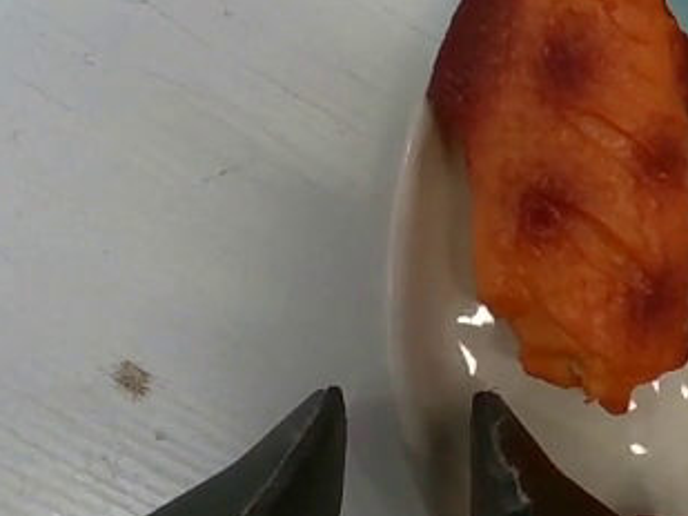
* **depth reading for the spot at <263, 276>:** 154 mm
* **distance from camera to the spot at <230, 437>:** 155 mm
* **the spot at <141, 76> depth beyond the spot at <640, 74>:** 31 mm
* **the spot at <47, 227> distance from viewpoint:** 154 mm
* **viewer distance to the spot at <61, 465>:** 155 mm
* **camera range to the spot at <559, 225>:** 126 mm
